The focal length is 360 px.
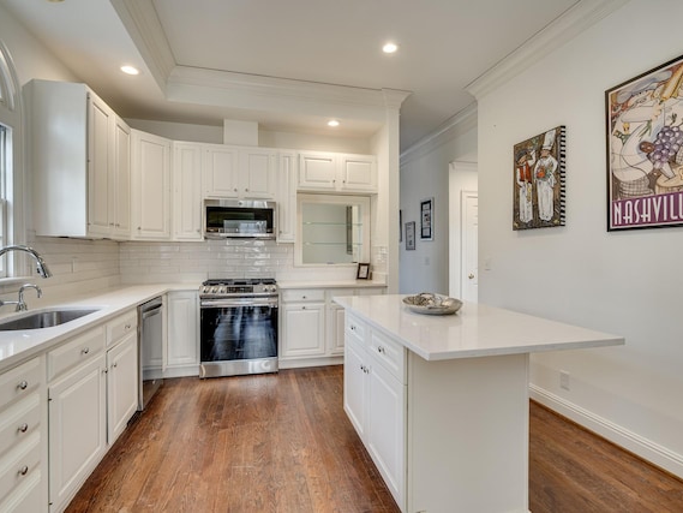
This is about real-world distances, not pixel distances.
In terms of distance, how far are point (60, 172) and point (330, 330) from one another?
8.69ft

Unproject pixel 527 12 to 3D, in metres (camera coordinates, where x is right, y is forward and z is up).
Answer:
(1.32, 2.53, 1.73)

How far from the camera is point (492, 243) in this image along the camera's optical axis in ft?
11.3

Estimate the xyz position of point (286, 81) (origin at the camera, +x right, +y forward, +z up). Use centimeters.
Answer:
(-54, 362, 174)

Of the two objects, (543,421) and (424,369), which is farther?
(543,421)

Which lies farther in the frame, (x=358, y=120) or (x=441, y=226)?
(x=441, y=226)

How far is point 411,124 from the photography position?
4788 mm

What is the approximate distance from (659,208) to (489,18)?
1740 millimetres

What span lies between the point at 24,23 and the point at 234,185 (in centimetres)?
191

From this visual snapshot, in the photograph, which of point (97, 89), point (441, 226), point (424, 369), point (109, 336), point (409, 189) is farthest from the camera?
point (409, 189)

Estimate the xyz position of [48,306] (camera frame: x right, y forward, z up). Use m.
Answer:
(-1.87, 2.39, -0.32)

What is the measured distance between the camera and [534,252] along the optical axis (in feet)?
9.58

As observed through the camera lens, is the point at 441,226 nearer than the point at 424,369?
No

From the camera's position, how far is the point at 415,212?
5834 millimetres

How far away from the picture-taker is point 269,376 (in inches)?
144

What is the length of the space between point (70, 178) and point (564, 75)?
11.8ft

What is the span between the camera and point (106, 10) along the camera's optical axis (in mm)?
2191

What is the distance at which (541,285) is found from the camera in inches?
112

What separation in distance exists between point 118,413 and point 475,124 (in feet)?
14.2

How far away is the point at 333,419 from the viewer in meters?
2.72

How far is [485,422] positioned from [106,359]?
2102mm

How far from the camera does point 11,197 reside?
90.0 inches

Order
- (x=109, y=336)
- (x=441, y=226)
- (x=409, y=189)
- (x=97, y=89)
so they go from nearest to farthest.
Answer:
(x=109, y=336) < (x=97, y=89) < (x=441, y=226) < (x=409, y=189)
